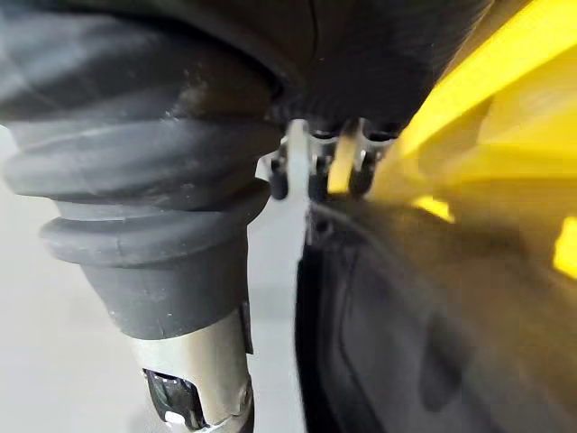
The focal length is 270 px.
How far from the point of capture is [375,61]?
64 millimetres

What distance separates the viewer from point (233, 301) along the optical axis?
6.7cm

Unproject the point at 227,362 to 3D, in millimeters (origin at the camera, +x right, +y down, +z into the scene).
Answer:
(-14, 35, 72)

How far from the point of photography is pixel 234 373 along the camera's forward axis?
0.247 ft

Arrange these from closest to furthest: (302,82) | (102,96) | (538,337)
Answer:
(102,96)
(302,82)
(538,337)

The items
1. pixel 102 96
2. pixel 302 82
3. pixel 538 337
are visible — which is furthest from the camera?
pixel 538 337

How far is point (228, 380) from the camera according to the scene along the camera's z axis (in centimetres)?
7.4

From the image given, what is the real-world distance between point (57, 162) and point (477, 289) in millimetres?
137

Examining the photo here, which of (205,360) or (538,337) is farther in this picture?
(538,337)

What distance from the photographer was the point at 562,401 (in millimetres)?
79

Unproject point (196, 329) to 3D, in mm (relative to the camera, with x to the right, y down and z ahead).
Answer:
(-20, 24, 63)

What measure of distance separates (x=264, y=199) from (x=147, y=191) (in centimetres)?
2.6

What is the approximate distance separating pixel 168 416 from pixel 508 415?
0.337 feet

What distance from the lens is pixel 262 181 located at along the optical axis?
6.7cm

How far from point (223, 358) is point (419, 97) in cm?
9.0

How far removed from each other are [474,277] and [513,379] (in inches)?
1.57

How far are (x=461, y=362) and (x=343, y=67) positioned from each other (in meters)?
0.106

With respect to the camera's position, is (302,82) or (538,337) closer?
(302,82)

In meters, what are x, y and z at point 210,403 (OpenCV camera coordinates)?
(-0.019, 0.047, 0.073)

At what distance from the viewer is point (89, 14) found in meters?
0.033

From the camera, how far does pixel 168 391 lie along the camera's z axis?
69mm

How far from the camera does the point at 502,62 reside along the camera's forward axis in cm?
12.9

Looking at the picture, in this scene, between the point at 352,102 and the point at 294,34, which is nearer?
the point at 294,34
